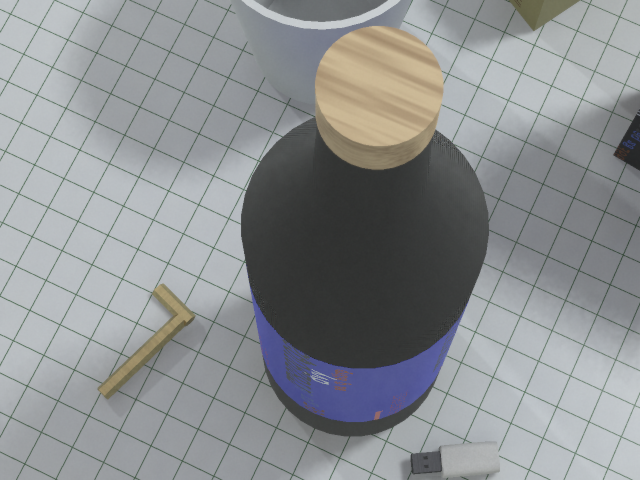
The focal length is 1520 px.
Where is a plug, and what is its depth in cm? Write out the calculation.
Pixel: (458, 460)
Edges: (411, 464), (498, 456)
Span in the image = sqrt((498 - 411)^2 + (464 - 456)^2) = 87 px
Physical span ≈ 3.6 cm
Depth = focal length * physical span / span in the image = 1520 * 3.6 / 87 = 62.9 cm
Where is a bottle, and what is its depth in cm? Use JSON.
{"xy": [363, 239], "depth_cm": 41.6}
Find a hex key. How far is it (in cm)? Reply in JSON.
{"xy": [153, 342], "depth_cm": 63.9}
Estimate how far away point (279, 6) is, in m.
0.68
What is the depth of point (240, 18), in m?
0.60
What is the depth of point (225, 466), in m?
0.63
